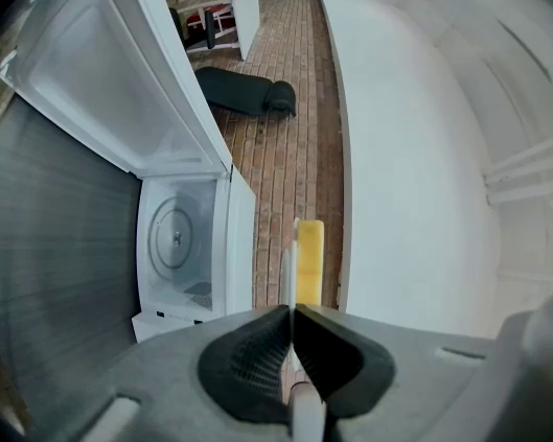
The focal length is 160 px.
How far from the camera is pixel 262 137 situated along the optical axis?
0.843 meters

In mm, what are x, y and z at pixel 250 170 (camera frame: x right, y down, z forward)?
(-141, -268, 826)

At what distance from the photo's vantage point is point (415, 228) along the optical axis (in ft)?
2.090

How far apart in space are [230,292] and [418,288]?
3.066 feet

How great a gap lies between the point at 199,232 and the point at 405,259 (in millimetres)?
943

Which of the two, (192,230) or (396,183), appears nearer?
(192,230)

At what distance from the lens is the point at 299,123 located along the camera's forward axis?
849mm

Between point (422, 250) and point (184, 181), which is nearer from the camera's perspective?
point (184, 181)

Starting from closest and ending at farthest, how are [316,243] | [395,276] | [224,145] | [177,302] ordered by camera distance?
[316,243] → [224,145] → [177,302] → [395,276]

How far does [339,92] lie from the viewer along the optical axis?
2.602 feet

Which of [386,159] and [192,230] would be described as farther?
[386,159]

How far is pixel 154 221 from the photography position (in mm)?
344

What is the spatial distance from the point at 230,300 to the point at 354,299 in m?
0.588

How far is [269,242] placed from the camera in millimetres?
789

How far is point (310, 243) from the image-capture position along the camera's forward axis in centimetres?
11.8

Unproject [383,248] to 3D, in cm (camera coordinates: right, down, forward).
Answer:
(50.0, 12.5, 63.5)

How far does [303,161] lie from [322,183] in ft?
0.521

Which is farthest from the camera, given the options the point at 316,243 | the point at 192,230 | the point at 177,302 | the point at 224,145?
the point at 192,230

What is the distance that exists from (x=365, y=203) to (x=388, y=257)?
288 millimetres

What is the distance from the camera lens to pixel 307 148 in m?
0.832

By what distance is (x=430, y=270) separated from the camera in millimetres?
612

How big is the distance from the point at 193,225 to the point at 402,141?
1114mm

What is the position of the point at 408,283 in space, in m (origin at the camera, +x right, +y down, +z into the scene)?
(0.675, 0.320, 0.612)
